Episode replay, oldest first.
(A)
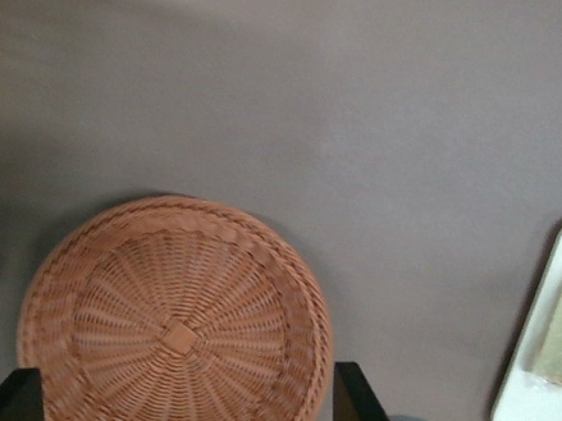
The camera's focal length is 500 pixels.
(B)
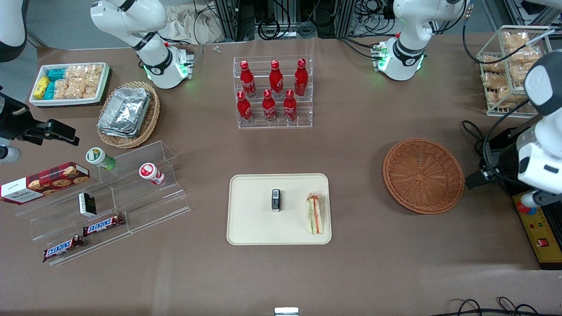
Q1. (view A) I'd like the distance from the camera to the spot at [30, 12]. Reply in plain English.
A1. Estimated at 0.463m.

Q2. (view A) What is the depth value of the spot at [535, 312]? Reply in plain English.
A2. I'd say 0.544m.

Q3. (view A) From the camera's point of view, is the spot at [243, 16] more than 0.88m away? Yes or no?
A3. no

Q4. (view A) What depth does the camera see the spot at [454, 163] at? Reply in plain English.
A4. Maybe 0.517m.

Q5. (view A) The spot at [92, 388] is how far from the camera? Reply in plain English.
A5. I'd say 0.499m.

